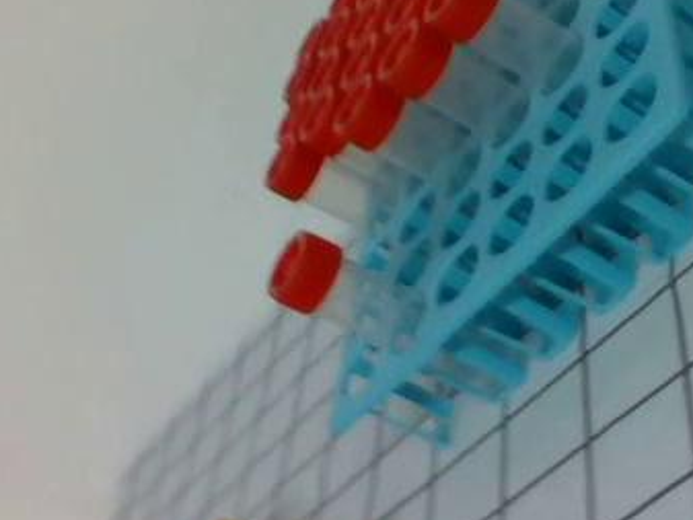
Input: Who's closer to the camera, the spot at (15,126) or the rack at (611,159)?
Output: Of the spot at (15,126) and the rack at (611,159), the shallower in depth is the rack at (611,159).
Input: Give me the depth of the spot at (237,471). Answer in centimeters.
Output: Looking through the camera, the spot at (237,471) is about 70.3 centimeters away.
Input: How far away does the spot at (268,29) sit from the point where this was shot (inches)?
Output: From the lens, the spot at (268,29) is about 25.6 inches away.
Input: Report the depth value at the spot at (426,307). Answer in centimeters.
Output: The estimated depth of the spot at (426,307) from the camera is 45.5 centimeters.
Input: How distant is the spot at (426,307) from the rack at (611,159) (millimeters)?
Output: The segment joining the rack at (611,159) and the spot at (426,307) has a length of 105 millimeters.
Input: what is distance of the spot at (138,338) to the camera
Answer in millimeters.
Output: Measured from the camera, the spot at (138,338) is 824 millimeters away.
